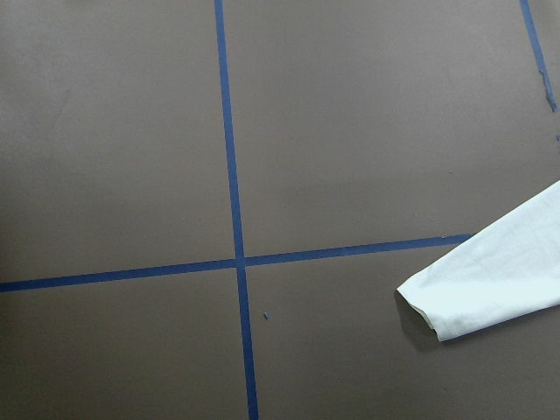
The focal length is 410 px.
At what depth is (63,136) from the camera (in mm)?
485

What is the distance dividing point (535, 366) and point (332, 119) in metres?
0.356

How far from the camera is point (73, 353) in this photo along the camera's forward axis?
0.435 metres

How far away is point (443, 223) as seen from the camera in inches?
18.50

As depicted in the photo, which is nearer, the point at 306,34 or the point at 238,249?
the point at 238,249

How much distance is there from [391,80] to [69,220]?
0.419 meters

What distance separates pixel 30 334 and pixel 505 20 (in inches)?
26.97

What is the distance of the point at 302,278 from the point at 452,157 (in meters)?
0.232

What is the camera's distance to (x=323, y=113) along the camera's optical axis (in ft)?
1.625

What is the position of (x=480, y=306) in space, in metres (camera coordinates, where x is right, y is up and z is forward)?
(0.218, -0.103, 0.442)

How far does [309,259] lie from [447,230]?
0.535 feet

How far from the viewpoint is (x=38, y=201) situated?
46.8cm

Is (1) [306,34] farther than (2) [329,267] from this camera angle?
Yes

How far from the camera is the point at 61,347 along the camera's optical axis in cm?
43.6

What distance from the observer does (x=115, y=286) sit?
1.476 ft

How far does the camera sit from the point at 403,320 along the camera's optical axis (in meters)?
0.448

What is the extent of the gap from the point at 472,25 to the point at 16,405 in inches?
27.31

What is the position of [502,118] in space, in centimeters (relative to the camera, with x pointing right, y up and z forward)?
(27.2, 11.5, 49.7)

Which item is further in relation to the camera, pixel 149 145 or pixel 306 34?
pixel 306 34

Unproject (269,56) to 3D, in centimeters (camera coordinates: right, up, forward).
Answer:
(-1.3, 19.5, 51.0)

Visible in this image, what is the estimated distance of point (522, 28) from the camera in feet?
1.717
